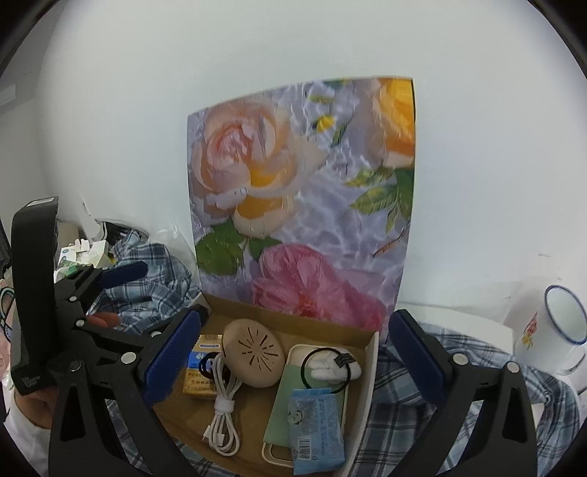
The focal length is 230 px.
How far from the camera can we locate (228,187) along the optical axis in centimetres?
26.9

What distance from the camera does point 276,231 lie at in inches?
10.09

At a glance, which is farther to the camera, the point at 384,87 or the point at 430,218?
the point at 430,218

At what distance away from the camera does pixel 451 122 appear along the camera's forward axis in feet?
0.548

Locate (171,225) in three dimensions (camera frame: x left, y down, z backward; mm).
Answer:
(255, -40, -427)

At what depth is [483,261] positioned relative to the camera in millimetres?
221

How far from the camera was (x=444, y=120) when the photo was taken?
0.556 feet

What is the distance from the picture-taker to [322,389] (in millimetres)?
180

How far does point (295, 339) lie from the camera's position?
0.862ft

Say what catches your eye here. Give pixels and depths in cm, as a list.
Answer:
- box [370,371]: 18.4 cm

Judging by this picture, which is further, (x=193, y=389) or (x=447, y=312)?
(x=447, y=312)

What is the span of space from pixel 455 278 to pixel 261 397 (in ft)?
0.952

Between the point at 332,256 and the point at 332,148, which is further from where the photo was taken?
the point at 332,256

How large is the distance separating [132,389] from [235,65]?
0.326 metres

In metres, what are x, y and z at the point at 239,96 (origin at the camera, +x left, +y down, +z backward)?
(0.069, -0.190, -0.238)

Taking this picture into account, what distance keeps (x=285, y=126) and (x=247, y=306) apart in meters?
0.216

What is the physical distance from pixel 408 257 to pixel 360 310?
99 mm

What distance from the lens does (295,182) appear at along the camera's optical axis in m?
0.228
